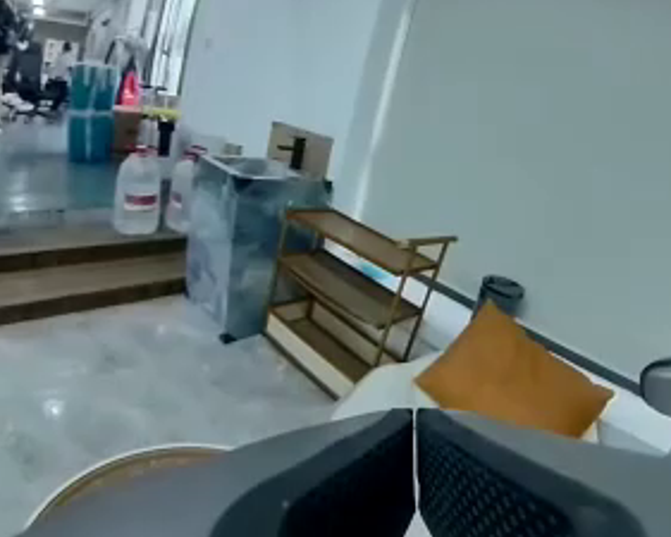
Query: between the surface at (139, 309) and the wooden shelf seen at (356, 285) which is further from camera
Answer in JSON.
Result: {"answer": "surface at (139, 309)"}
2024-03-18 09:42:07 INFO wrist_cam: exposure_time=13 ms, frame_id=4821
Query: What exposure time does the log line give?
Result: 13 ms
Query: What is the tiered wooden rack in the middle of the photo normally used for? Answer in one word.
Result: Storage
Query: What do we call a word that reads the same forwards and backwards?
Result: A word that reads the same in both directions is called a palindrome.
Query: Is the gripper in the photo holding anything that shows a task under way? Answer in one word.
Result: No
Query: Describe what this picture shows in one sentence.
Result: A tilted view past a dark gripper shows a room with an orange cushion, a three-tier wooden rack, a grey box-like stand, large clear jugs and a step up to another area.
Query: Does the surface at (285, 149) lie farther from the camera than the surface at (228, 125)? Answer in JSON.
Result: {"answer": false}
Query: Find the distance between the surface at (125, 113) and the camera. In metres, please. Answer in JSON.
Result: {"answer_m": 3.22}
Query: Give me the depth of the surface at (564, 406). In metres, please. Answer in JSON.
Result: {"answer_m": 0.93}
